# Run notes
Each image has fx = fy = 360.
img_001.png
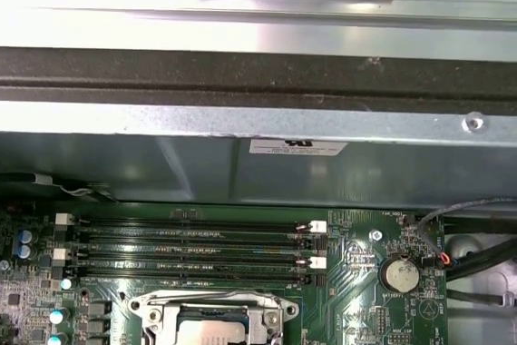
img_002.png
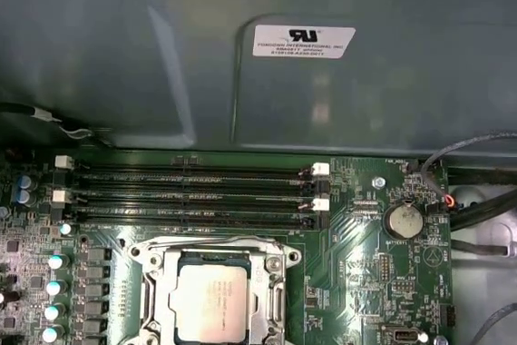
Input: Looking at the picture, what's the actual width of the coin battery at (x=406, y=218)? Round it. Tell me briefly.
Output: Maybe 1 inch.
